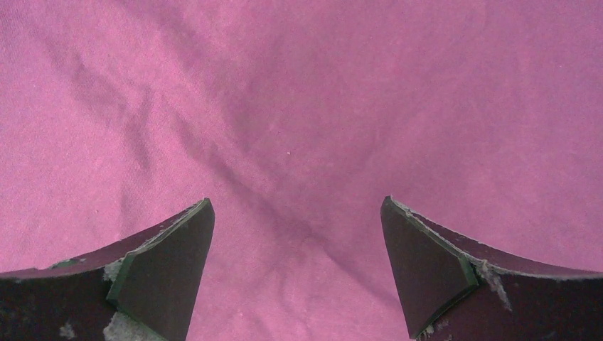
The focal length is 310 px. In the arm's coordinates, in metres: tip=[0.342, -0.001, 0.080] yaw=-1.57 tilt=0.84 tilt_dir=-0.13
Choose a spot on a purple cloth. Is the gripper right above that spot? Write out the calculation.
Purple cloth: pixel (294, 109)
Where the gripper would land: (283, 189)
Offset right in the image ≈ 0.007 m
Offset up in the image ≈ 0.056 m
Image right, in the arm's axes = (cos(yaw), sin(yaw)) = (cos(-1.57), sin(-1.57)) = (0.001, -1.000)
Image up, in the arm's axes = (-sin(yaw), cos(yaw)) = (1.000, 0.001)
Move = offset right × image right + offset up × image up = 0.007 × (0.001, -1.000) + 0.056 × (1.000, 0.001) = (0.056, -0.007) m
Target = tip + move = (0.342, -0.001) + (0.056, -0.007) = (0.398, -0.008) m
Length of the move = √(0.056² + (-0.007)²) = 0.056 m
Lined up (within 0.02 m)? 0.056 ≥ 0.02, so no
